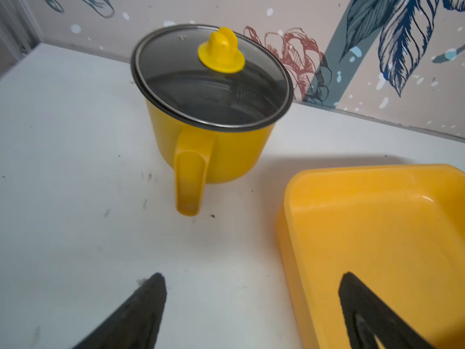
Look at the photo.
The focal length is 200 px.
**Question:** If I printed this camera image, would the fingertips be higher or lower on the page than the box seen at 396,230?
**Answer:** lower

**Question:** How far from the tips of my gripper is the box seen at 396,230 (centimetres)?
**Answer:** 32 cm

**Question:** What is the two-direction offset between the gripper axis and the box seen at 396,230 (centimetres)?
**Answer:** 23 cm right, 13 cm down

